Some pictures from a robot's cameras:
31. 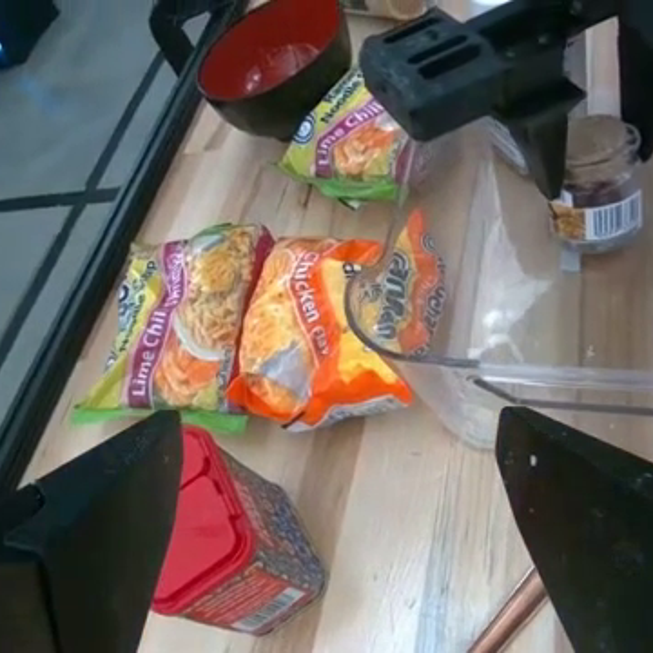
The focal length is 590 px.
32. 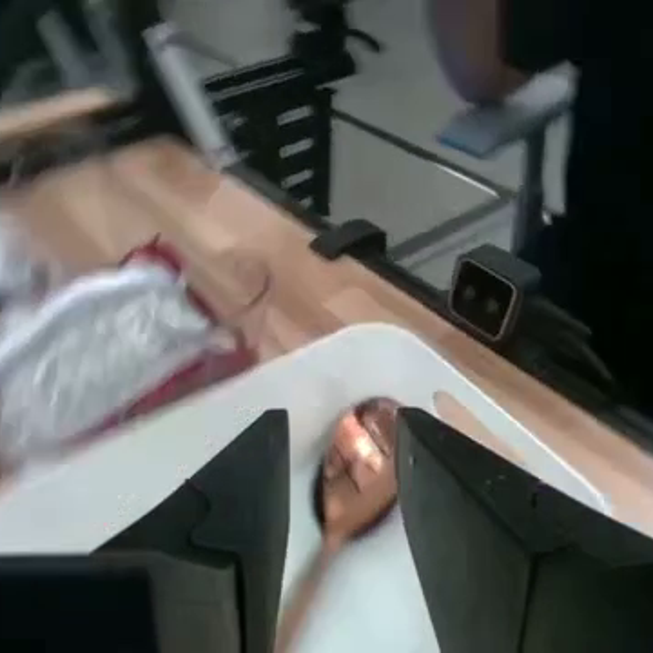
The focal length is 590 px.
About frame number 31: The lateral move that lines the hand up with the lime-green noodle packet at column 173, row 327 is 82 mm left.
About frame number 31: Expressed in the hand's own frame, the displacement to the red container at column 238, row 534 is 31 mm left, 87 mm down and 79 mm forward.
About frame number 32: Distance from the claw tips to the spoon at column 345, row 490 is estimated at 173 mm.
